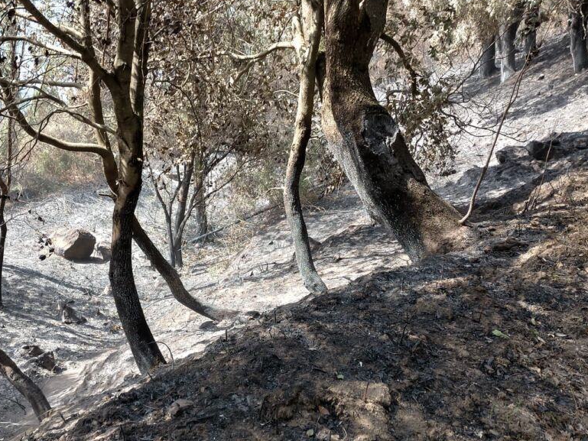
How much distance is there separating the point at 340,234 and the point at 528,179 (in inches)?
136

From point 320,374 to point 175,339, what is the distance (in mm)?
4887

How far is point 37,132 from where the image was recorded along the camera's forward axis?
173 inches

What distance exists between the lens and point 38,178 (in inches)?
675

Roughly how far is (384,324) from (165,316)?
20.6 ft

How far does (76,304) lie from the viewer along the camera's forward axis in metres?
11.4

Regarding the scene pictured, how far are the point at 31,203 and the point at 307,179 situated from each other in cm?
902

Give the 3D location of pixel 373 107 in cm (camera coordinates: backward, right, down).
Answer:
(-545, 79, -116)

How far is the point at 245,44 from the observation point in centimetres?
952

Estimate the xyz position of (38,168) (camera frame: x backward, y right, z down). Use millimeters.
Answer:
(-17025, -8689, -1754)

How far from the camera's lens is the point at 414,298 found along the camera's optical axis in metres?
4.14

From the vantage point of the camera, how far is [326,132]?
5703 mm

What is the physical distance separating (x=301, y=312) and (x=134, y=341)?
6.99 ft

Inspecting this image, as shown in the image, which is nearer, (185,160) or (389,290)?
(389,290)

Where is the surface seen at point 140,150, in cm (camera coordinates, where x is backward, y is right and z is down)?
(-505, -152, -69)

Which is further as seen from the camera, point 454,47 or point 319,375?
point 454,47

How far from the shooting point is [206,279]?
37.3ft

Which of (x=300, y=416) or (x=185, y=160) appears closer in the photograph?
(x=300, y=416)

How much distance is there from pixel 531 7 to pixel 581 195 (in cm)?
452

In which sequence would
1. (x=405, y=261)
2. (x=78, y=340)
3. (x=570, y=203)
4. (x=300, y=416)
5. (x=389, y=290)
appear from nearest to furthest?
(x=300, y=416) < (x=389, y=290) < (x=570, y=203) < (x=405, y=261) < (x=78, y=340)

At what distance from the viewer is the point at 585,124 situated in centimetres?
1126

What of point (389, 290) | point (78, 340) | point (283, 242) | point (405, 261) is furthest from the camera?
point (283, 242)

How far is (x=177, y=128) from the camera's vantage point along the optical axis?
10527 mm
